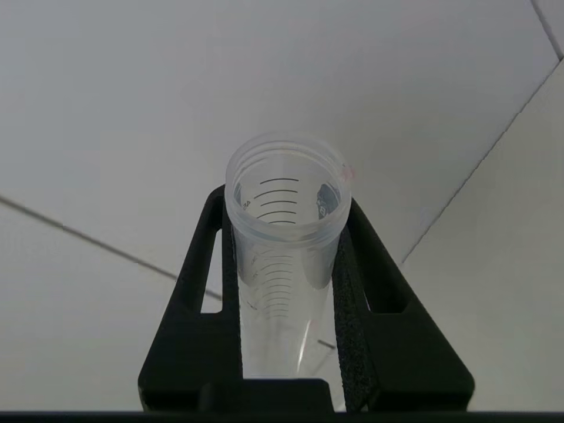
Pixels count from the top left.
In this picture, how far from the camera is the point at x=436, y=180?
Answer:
41.9 centimetres
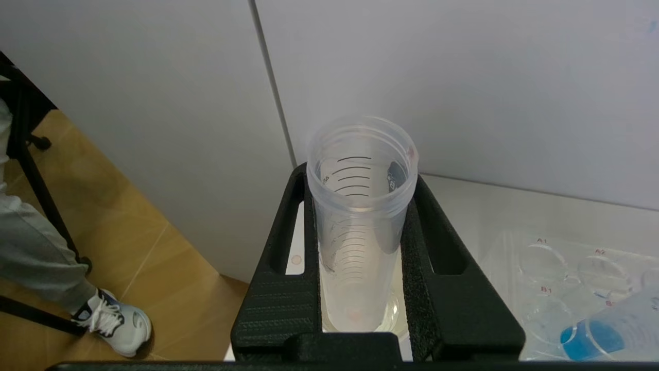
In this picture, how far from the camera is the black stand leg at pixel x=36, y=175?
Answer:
108.5 centimetres
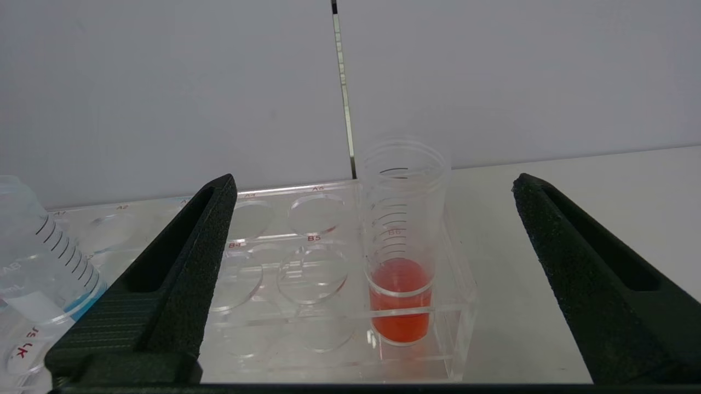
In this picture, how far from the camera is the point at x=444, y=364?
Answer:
19.4 centimetres
